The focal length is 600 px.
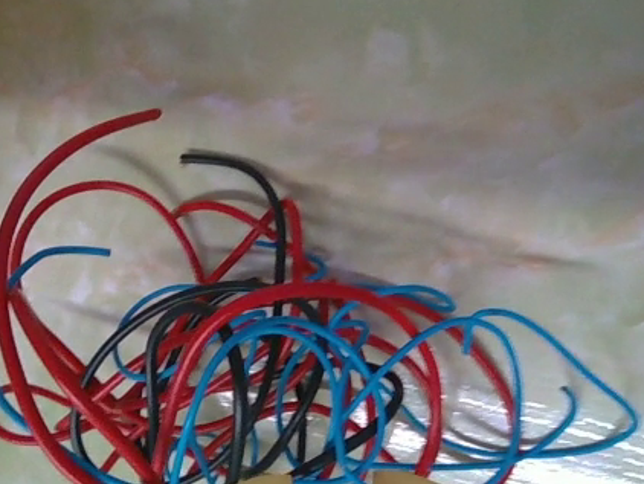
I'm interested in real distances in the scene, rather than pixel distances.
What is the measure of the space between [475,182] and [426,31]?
4.5cm

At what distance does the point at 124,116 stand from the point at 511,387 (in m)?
0.155

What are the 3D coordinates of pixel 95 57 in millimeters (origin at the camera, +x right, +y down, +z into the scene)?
(-81, -66, 215)

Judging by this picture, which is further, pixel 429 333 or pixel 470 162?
pixel 470 162

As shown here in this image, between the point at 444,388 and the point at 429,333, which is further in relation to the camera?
the point at 444,388

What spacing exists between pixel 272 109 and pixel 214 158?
26 mm

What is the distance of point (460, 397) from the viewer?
0.182 m

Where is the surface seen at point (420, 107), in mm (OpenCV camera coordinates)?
(29, -39, 176)

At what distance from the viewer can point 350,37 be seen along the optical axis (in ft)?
0.593

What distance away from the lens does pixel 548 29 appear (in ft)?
0.529

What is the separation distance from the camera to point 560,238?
0.166 m

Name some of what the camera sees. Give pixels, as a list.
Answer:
- cables (272, 361)

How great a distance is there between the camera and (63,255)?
0.231 meters

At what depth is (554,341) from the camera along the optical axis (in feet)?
0.556

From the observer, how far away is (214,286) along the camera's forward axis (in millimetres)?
187

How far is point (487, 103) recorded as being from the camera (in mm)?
169

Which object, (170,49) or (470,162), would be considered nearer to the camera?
(470,162)

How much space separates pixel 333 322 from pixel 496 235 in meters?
0.054
